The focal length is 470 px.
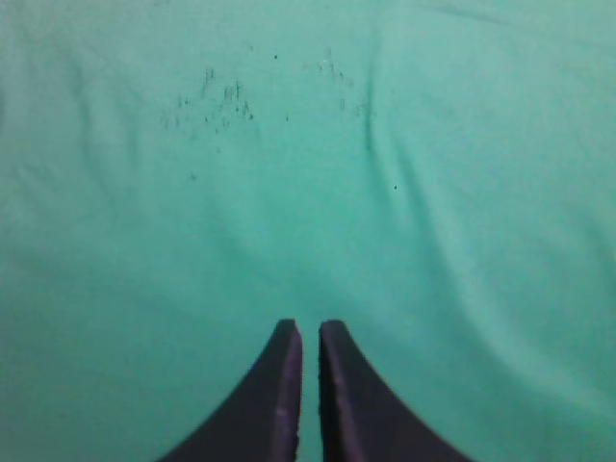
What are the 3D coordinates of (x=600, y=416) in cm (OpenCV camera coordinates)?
(15.0, 10.5, 24.6)

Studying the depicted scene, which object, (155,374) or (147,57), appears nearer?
(155,374)

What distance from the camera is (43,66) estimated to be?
0.301m

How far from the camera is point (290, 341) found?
0.100m

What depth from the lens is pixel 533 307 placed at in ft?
0.858

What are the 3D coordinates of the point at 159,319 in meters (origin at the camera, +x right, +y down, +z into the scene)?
(-0.083, 0.058, 0.261)

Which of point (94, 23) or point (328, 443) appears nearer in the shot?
point (328, 443)

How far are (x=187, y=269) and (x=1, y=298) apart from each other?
0.338 ft

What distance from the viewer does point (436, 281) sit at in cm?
26.4

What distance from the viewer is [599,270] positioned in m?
0.266

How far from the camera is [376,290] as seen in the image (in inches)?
10.39

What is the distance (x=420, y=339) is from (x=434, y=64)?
0.170 metres

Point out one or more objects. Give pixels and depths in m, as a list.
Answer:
- cloth (217,101): 0.296 m

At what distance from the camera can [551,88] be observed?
296mm

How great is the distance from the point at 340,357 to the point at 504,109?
247mm

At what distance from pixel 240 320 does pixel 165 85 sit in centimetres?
15.5

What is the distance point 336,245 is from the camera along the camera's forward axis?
0.271 meters

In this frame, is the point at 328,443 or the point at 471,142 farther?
the point at 471,142
